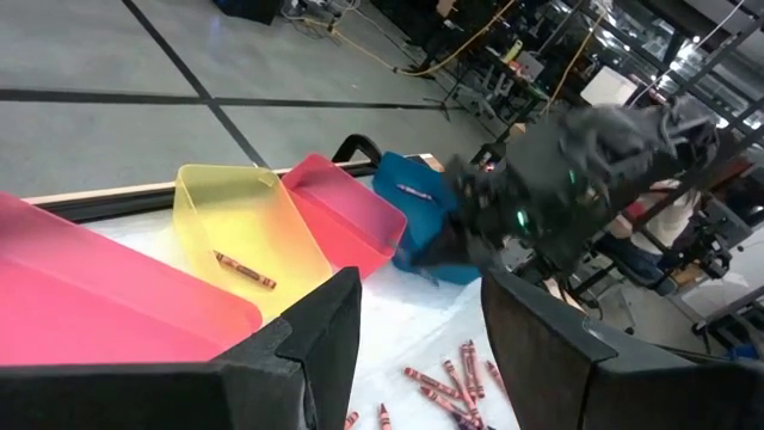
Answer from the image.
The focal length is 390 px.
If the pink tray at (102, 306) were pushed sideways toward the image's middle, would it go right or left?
right
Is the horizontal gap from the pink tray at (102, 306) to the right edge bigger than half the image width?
yes
